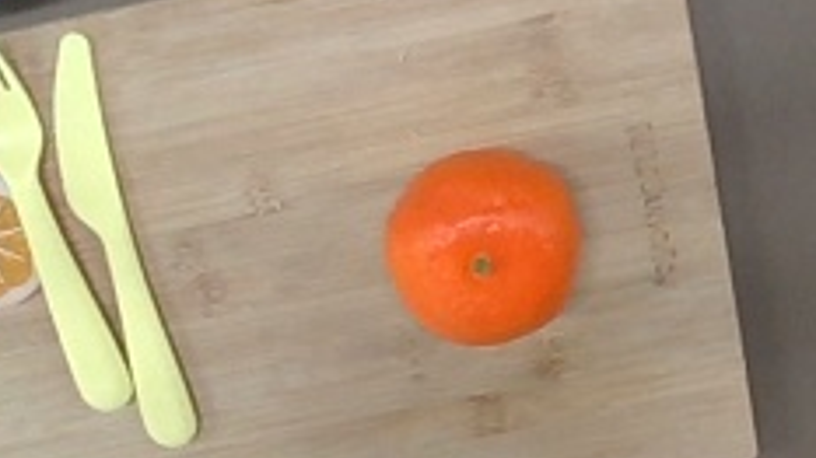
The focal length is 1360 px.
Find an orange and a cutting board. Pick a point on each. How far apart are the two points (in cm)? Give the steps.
Orange: pixel (481, 235), depth ≈ 49.0 cm
Cutting board: pixel (278, 110), depth ≈ 53.4 cm
Difference across the image ≈ 9.5 cm
Depth difference = 53.4 - 49.0 = 4.4 cm
Total distance = √(difference across the image² + depth difference²) = √(9.5² + 4.4²) = 10.5 cm
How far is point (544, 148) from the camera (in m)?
0.541
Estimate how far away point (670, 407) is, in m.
0.572
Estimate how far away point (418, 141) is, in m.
0.539
